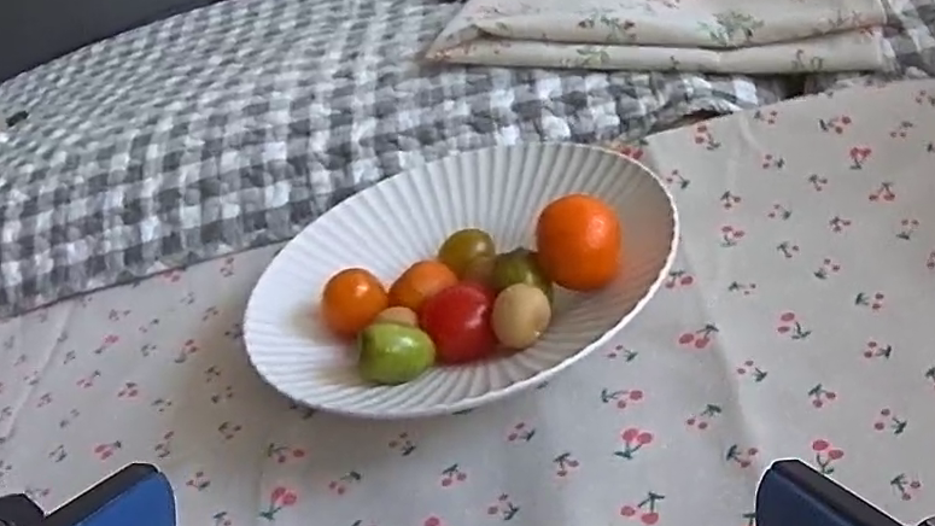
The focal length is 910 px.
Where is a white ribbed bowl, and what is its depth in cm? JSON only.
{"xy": [402, 217], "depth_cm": 50.6}
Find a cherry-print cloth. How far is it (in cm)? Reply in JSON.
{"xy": [904, 298], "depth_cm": 36.7}
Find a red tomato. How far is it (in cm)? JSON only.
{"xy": [455, 315], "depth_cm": 41.0}
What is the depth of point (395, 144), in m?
0.574
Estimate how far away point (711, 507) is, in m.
0.315
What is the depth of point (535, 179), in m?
0.494
